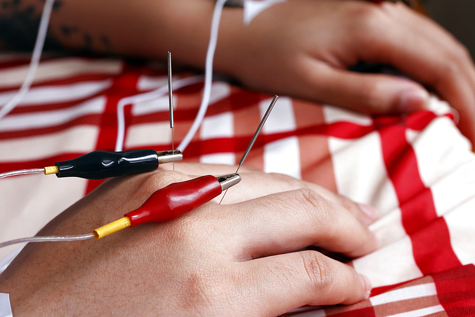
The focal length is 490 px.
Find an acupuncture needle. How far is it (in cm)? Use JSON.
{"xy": [171, 106], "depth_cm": 17.5}
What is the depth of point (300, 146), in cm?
24.2
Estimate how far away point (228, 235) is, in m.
0.164
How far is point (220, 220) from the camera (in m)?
0.166
